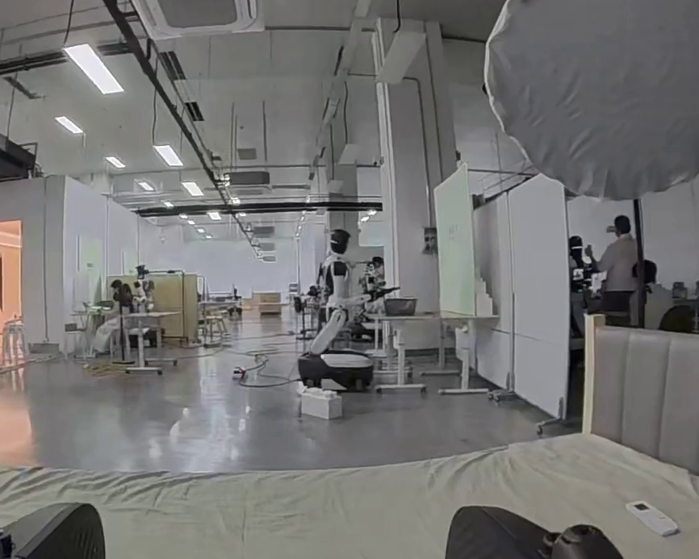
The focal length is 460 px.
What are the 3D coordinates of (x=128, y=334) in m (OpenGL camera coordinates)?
(-3.105, -0.767, -5.948)

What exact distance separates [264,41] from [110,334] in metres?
5.151

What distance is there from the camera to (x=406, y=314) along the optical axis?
444.0 cm

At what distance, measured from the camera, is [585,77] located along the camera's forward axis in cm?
122.0

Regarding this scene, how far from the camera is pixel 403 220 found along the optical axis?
251.14 inches

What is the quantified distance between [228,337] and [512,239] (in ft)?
16.248

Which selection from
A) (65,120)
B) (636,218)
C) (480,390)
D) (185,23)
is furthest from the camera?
(65,120)

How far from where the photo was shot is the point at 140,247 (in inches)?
288.55

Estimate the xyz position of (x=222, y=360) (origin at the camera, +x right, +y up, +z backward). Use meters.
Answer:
(-1.715, -1.110, -6.006)

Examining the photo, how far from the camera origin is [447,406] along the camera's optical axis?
362.4 cm

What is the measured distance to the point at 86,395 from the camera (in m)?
3.901

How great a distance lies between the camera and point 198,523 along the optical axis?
82.4 cm

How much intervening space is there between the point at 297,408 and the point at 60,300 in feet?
15.407

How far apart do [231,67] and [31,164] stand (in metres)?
3.777

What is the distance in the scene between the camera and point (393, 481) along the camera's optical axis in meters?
1.086

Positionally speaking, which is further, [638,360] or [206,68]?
[206,68]

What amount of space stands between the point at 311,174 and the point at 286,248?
60.30 inches

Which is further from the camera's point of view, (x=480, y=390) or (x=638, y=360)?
(x=480, y=390)

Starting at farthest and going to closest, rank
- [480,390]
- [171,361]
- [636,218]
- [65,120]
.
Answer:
[65,120]
[171,361]
[480,390]
[636,218]

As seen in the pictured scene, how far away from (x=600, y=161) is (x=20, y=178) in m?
7.927

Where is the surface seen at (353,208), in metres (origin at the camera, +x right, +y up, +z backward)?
(0.076, 1.218, -7.857)

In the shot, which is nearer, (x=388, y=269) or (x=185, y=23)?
(x=185, y=23)

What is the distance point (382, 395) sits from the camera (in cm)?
410.1
